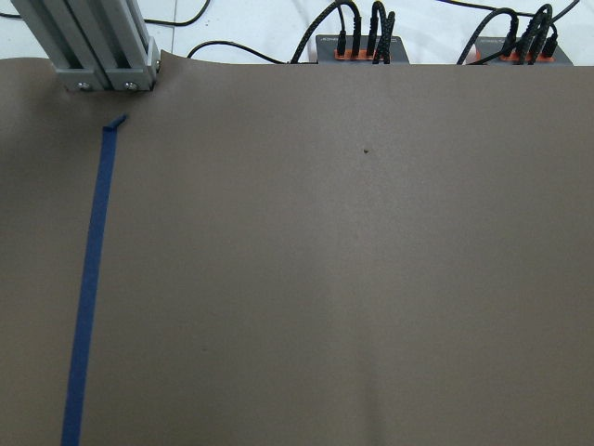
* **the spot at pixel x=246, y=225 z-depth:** 293 millimeters
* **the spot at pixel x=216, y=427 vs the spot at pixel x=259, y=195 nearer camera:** the spot at pixel x=216, y=427
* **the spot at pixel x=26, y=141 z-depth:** 307 millimeters
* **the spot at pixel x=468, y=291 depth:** 286 millimeters
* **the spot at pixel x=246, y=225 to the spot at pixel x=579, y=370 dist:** 234 millimeters
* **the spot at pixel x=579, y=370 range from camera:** 271 millimeters
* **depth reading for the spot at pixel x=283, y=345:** 267 millimeters
